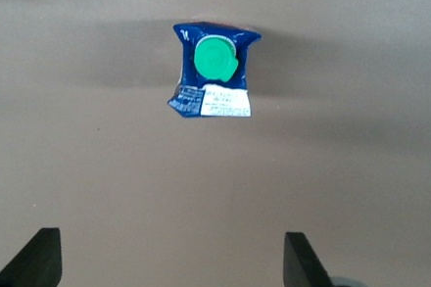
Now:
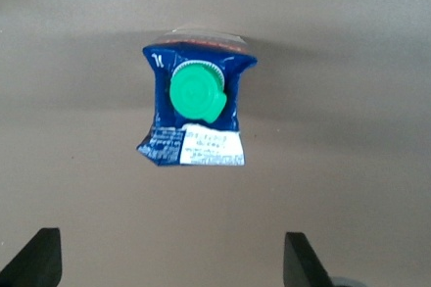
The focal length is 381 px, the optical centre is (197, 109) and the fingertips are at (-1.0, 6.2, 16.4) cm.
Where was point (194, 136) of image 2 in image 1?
[212, 94]
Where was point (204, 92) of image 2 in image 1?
[221, 58]
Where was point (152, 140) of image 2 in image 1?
[180, 96]
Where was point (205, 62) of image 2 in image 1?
[221, 36]
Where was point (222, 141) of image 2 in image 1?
[234, 97]
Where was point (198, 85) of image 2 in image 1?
[216, 53]
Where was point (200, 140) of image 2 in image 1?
[216, 97]
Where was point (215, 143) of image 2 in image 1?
[229, 99]
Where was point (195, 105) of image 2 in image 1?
[213, 68]
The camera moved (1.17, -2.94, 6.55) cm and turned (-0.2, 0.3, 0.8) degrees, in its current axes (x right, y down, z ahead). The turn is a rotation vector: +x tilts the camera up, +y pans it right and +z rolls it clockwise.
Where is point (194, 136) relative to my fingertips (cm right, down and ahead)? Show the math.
Match in image 1: (212, 94)
Lens distortion: small
With the camera's turn undone = (212, 94) rotated by (0.2, -0.3, -0.8) degrees = (210, 92)
Shift in y = 92 - 136 = -44 px
Pixels from centre = 92 - 109 = -17 px
Depth = (focal length * move down - pixels from centre * move ahead) / shift = (381 * (-2.94) - (-17) * 6.55) / (-44) = (-1120.14 - (-111.35)) / (-44) = -1008.79 / (-44) = 22.9 cm
Right of the camera = (x - centre x) * depth / focal length = (194 - 197) * 22.9 / 381 = -0.2 cm
Down from the camera = (y - centre y) * depth / focal length = (136 - 109) * 22.9 / 381 = 1.6 cm
Offset = (right, down, depth) - fingertips = (-0.2, 1.6, 22.9) - (-1.0, 6.2, 16.4) = (0.8, -4.6, 6.5) cm
Between the fingers? no
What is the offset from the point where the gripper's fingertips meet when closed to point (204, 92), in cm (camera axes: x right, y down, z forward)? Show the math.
Match in image 1: (221, 58)
Lens distortion: small
With the camera's turn undone = (221, 58) rotated by (0.2, -0.3, -0.8) degrees = (218, 56)
Shift in y = 56 - 92 = -36 px
Pixels from centre = 56 - 109 = -53 px
Depth = (focal length * move down - pixels from centre * move ahead) / shift = (381 * (-2.94) - (-53) * 6.55) / (-36) = (-1120.14 - (-347.15)) / (-36) = -772.99 / (-36) = 21.5 cm
Right of the camera = (x - centre x) * depth / focal length = (204 - 197) * 21.5 / 381 = 0.4 cm
Down from the camera = (y - centre y) * depth / focal length = (92 - 109) * 21.5 / 381 = -1.0 cm
Offset = (right, down, depth) - fingertips = (0.4, -1.0, 21.5) - (-1.0, 6.2, 16.4) = (1.4, -7.2, 5.1) cm
Between the fingers? no
